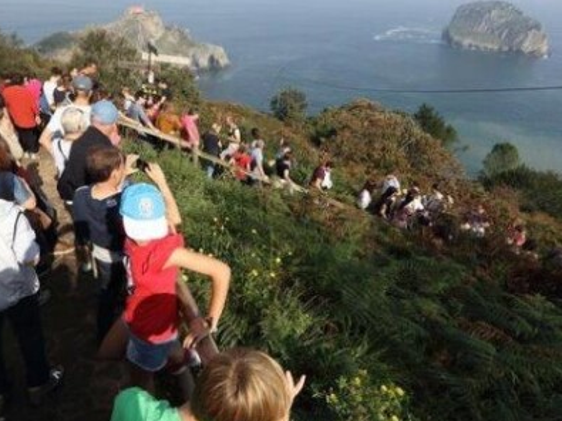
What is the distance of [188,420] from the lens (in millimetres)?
1909

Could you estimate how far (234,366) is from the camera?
5.89 feet

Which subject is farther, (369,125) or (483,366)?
(369,125)

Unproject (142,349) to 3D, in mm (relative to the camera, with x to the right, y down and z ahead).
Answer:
(-821, 824, 3054)

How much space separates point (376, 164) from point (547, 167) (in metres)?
44.5

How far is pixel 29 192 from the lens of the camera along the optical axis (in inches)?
162

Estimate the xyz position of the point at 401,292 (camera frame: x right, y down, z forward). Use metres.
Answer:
(1.42, 0.97, 6.45)

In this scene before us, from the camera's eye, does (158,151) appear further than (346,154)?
No

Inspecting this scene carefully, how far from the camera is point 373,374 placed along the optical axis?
403cm

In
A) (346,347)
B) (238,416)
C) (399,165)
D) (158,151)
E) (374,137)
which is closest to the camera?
(238,416)

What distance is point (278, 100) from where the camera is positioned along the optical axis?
60.3 meters

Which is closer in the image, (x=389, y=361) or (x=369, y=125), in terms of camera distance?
(x=389, y=361)

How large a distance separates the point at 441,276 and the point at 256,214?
2624 mm

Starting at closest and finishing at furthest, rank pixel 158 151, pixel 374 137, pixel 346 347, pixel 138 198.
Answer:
pixel 138 198 → pixel 346 347 → pixel 158 151 → pixel 374 137

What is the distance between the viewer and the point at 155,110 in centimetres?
1165

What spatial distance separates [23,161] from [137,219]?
196 inches

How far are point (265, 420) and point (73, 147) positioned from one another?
3352 mm

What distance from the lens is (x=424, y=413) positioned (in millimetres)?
4061

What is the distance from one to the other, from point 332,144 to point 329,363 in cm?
2988

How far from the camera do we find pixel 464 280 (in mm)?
8440

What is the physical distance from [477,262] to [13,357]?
8.35m

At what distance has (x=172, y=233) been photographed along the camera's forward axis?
290 cm

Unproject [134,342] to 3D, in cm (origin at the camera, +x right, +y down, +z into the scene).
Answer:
(-87, 78, 306)
